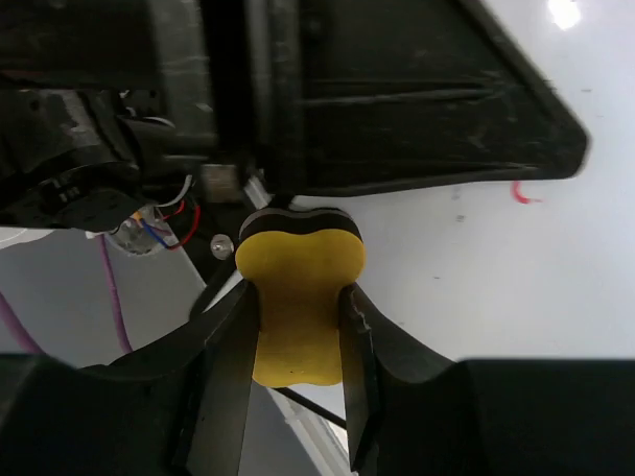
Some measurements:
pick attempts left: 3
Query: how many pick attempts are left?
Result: 3 attempts
Query: What's the z-distance of point <340, 115> from the camera in meters? Just the number.
Result: 0.104
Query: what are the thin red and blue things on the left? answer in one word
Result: wires
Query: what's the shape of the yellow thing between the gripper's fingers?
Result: like a peanut, narrower in the middle
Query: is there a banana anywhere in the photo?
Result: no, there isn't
